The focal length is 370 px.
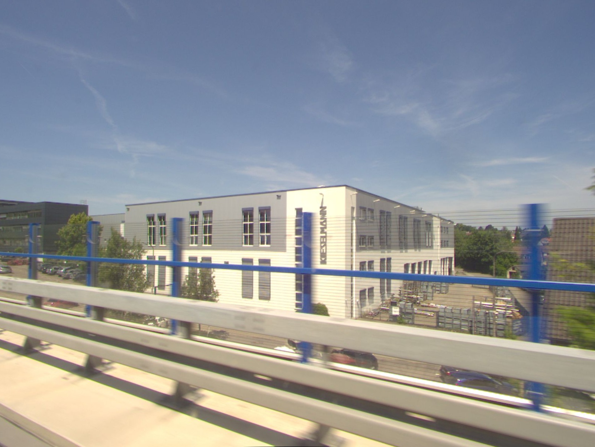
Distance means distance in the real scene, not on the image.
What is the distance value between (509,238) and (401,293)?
6079 centimetres

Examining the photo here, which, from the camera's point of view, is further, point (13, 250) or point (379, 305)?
point (379, 305)

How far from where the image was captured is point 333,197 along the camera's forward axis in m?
45.6

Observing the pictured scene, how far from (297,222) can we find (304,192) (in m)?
4.90

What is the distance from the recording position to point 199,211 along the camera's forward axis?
57646 mm

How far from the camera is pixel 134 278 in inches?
1134

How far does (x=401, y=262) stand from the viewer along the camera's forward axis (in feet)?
211

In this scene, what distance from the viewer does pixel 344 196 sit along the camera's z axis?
4475cm

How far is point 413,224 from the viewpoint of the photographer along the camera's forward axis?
236 feet

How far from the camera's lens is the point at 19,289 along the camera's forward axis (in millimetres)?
4482

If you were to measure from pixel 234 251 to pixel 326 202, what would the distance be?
53.7 feet

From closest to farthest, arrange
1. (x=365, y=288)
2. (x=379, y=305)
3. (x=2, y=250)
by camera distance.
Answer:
(x=2, y=250) → (x=365, y=288) → (x=379, y=305)

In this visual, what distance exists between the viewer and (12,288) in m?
4.56

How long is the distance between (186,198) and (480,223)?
6012 cm

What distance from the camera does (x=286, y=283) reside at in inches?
1910

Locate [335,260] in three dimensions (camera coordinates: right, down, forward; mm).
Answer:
(4683, 4332, 44965)

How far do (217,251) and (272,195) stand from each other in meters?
12.7

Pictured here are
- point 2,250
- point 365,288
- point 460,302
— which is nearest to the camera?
point 2,250

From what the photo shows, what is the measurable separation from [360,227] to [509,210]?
1820 inches

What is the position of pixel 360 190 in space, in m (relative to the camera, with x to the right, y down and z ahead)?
(8.43, -4.20, 48.95)

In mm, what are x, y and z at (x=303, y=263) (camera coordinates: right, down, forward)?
(58, 391, 3687)

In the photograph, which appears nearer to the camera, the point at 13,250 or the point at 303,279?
the point at 303,279
